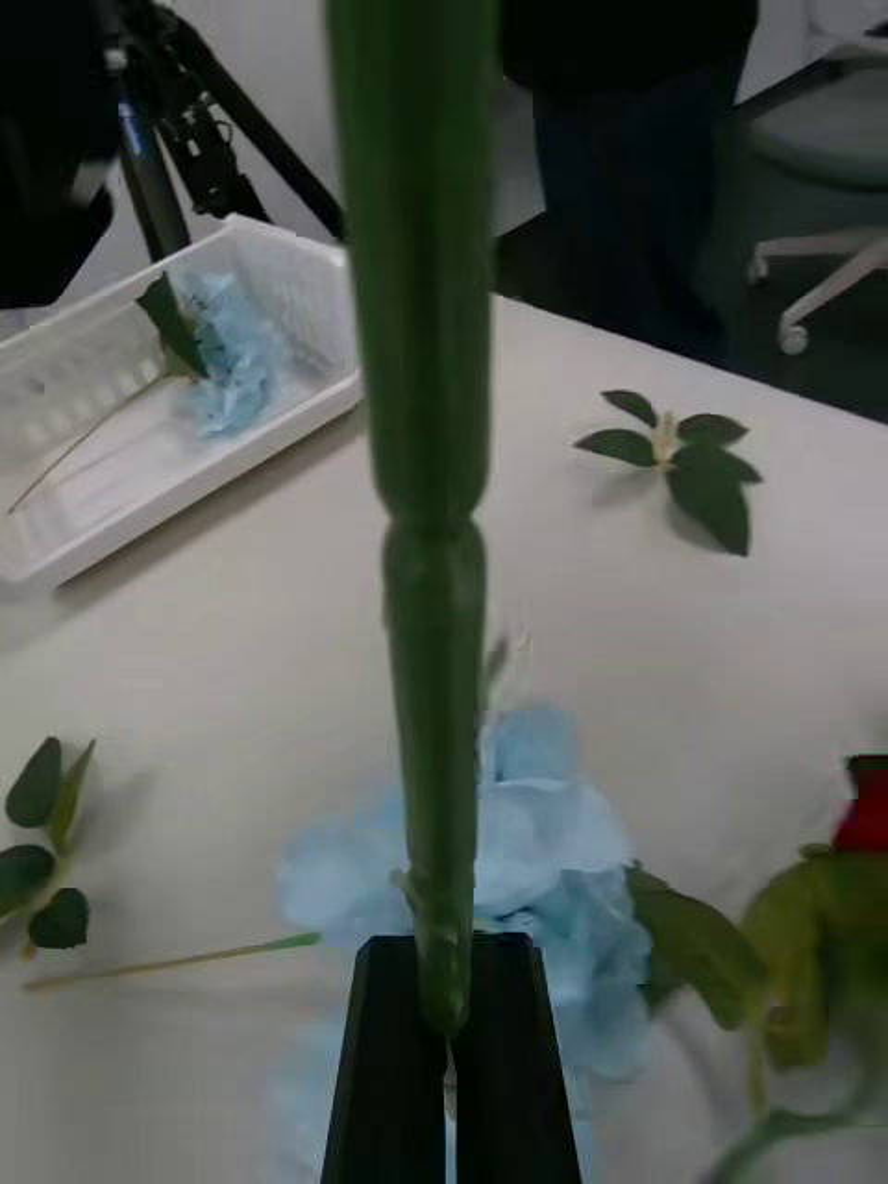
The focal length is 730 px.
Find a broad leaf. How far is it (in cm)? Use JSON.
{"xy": [628, 446], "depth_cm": 46.4}
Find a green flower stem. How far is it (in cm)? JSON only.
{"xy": [54, 985], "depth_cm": 33.9}
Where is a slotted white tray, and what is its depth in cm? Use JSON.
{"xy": [54, 383], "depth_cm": 69.8}
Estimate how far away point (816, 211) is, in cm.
215.0
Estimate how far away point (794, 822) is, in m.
0.301
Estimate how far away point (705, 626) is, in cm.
38.1
